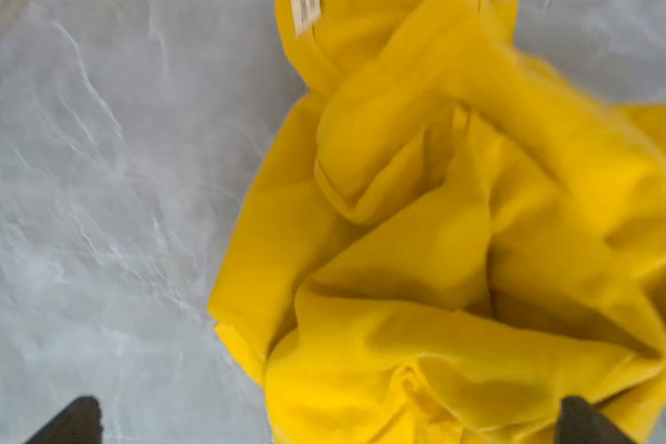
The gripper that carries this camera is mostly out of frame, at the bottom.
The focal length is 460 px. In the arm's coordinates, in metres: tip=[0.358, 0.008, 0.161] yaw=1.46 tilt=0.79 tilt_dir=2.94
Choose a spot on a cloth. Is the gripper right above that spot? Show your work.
Cloth: pixel (486, 232)
Spot straight below the gripper: (303, 387)
Offset right in the image ≈ 0.059 m
Offset up in the image ≈ 0.048 m
Image right, in the arm's axes = (cos(yaw), sin(yaw)) = (cos(1.46), sin(1.46)) = (0.111, 0.994)
Image up, in the arm's axes = (-sin(yaw), cos(yaw)) = (-0.994, 0.111)
Move = offset right × image right + offset up × image up = 0.059 × (0.111, 0.994) + 0.048 × (-0.994, 0.111) = (-0.041, 0.064) m
New position = tip + move = (0.358, 0.008) + (-0.041, 0.064) = (0.317, 0.072) m
Distance to move = √((-0.041)² + 0.064²) = 0.076 m
Lined up (within 0.02 m)? 0.076 ≥ 0.02, so no
